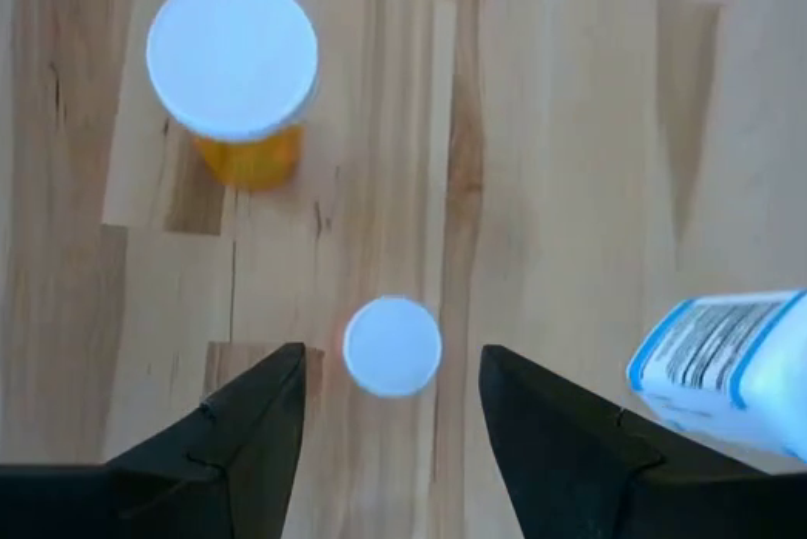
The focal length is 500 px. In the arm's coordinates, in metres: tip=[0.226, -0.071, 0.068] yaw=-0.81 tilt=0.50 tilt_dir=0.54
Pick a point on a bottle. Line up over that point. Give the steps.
Bottle: pixel (739, 362)
Spot straight below the gripper: (357, 362)
Error right in the picture ~ 0.113 m
Error up in the picture ~ 0.000 m
Picture right, in the arm's axes = (cos(yaw), sin(yaw)) = (cos(-0.81), sin(-0.81)) = (0.689, -0.724)
Picture up, in the arm's axes = (-sin(yaw), cos(yaw)) = (0.724, 0.689)
Move = error right * picture right + error up * picture up = 0.113 * (0.689, -0.724) + 0.000 * (0.724, 0.689) = (0.078, -0.082) m
Target = tip + move = (0.226, -0.071) + (0.078, -0.082) = (0.304, -0.153) m
Distance to move = sqrt(0.078**2 + (-0.082)**2) = 0.113 m
Already lined up (within 0.02 m)? 0.113 >= 0.02, so no
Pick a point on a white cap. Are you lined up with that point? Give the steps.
White cap: pixel (232, 47)
Spot straight below the gripper: (357, 362)
Error right in the picture ~ -0.041 m
Error up in the picture ~ 0.083 m
Picture right, in the arm's axes = (cos(yaw), sin(yaw)) = (cos(-0.81), sin(-0.81)) = (0.689, -0.724)
Picture up, in the arm's axes = (-sin(yaw), cos(yaw)) = (0.724, 0.689)
Move = error right * picture right + error up * picture up = -0.041 * (0.689, -0.724) + 0.083 * (0.724, 0.689) = (0.032, 0.087) m
Target = tip + move = (0.226, -0.071) + (0.032, 0.087) = (0.258, 0.016) m
Distance to move = sqrt(0.032**2 + 0.087**2) = 0.093 m
Lined up (within 0.02 m)? 0.093 >= 0.02, so no
